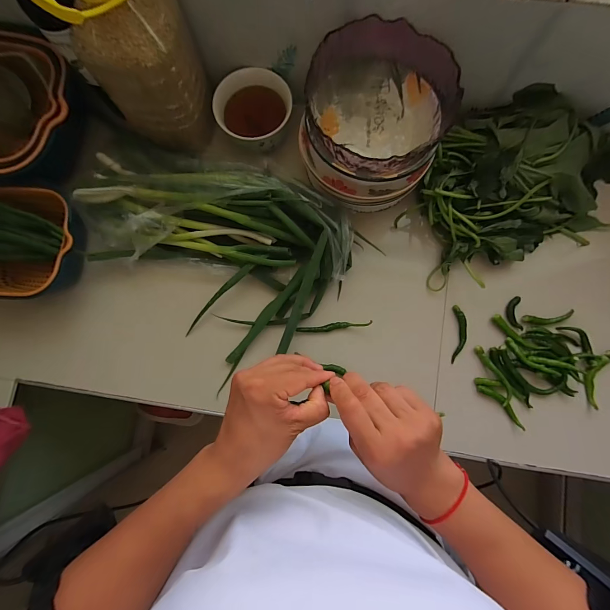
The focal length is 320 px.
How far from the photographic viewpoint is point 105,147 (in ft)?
1.79

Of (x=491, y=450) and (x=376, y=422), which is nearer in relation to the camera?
(x=376, y=422)

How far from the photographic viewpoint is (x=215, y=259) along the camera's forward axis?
520mm

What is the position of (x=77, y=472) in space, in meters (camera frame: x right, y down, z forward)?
(-0.567, 0.416, 0.786)

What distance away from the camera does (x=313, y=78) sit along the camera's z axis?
41.0 cm

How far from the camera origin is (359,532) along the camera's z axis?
22.6 centimetres

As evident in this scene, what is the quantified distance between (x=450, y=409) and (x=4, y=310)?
78.5cm

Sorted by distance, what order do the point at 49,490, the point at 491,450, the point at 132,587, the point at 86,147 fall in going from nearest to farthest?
1. the point at 132,587
2. the point at 491,450
3. the point at 86,147
4. the point at 49,490

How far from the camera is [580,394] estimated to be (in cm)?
49.3

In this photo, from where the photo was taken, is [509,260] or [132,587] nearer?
[132,587]

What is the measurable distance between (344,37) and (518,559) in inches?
23.02

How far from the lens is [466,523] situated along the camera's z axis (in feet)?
0.86

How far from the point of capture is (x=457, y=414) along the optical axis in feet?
1.62

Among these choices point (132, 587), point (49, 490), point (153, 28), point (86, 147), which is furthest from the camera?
point (49, 490)

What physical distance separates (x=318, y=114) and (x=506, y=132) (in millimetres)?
279

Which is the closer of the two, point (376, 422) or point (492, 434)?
point (376, 422)

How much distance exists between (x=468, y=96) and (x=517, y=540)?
0.57m

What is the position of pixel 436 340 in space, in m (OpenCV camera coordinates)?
(0.213, 0.058, 0.512)

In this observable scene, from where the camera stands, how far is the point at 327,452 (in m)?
0.34

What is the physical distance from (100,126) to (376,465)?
2.288 ft

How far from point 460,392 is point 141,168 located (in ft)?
2.08

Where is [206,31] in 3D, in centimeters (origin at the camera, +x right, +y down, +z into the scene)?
(-14.6, -40.6, 46.9)

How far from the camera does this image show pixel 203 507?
0.24m
